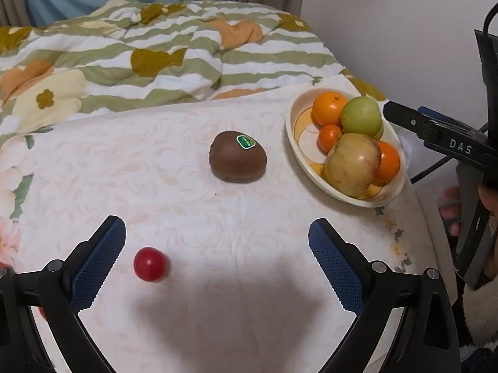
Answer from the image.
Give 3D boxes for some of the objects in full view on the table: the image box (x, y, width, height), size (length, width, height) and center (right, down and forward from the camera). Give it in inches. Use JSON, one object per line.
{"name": "red cherry tomato", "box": [133, 247, 35, 35], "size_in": [1.2, 1.2, 0.9], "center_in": [-3.4, 3.0, 7.3]}
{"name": "brown kiwi fruit", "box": [209, 131, 58, 51], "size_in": [2.4, 1.7, 1.6], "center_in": [-0.5, -1.0, 9.5]}

